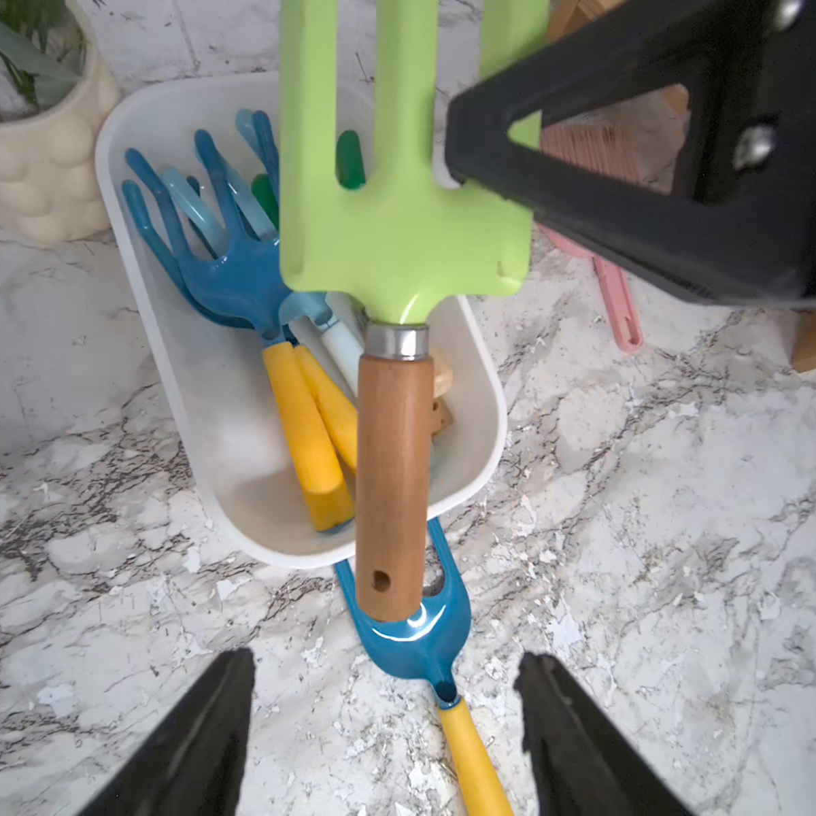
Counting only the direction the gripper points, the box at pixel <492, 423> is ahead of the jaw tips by 16.4 cm.
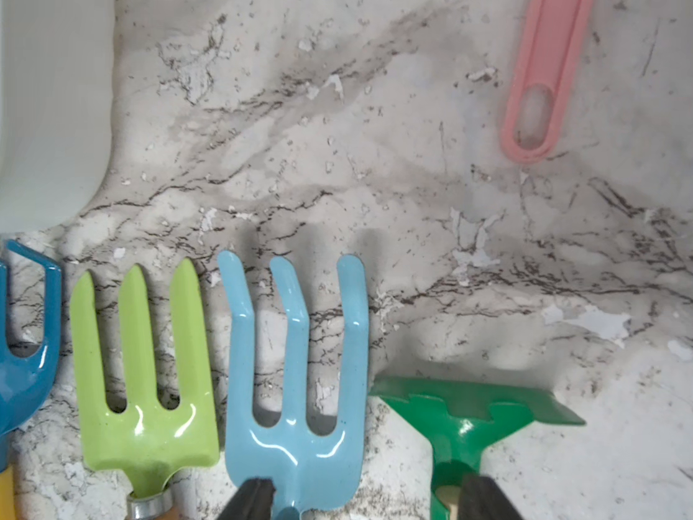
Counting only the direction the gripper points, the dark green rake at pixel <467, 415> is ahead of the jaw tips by 5.6 cm.
